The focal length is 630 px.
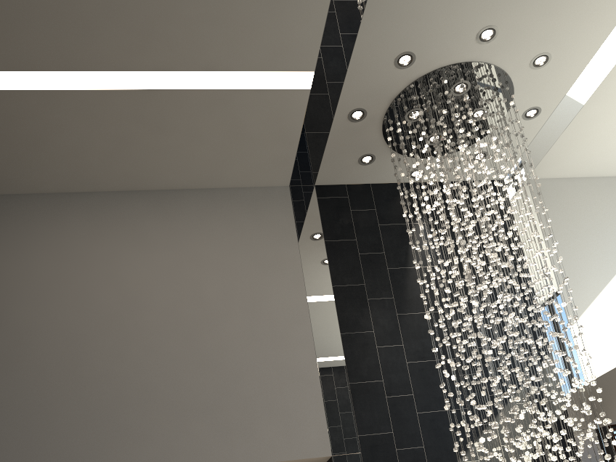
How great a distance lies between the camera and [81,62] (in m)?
5.63

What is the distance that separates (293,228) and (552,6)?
10.1 feet

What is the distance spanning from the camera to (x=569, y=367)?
6.81 meters

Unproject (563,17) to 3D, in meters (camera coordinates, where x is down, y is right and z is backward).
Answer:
(-1.75, 2.17, -6.10)

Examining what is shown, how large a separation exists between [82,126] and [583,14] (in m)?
4.52

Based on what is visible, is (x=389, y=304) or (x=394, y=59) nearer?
(x=394, y=59)

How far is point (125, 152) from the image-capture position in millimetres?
6587

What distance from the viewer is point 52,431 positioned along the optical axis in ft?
18.1

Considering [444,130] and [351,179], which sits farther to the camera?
[351,179]

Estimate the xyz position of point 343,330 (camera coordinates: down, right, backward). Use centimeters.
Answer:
(102, 38, -660)

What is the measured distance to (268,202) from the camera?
7304 mm

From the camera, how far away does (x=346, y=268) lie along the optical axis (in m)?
7.01

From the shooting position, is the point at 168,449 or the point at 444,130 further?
the point at 444,130

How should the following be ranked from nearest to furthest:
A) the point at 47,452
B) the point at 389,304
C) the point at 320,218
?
1. the point at 47,452
2. the point at 389,304
3. the point at 320,218

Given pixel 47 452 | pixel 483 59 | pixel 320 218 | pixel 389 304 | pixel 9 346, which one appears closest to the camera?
pixel 47 452

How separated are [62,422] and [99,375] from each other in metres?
0.57

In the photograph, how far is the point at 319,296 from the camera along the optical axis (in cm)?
677

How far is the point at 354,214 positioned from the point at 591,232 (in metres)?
2.89

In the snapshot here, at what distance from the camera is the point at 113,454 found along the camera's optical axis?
5498 millimetres

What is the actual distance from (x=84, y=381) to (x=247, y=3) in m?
3.55

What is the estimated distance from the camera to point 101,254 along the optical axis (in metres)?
6.61

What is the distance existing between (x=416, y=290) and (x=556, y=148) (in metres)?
2.31

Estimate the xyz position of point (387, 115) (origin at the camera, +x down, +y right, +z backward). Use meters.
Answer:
(-1.09, 0.78, -6.76)
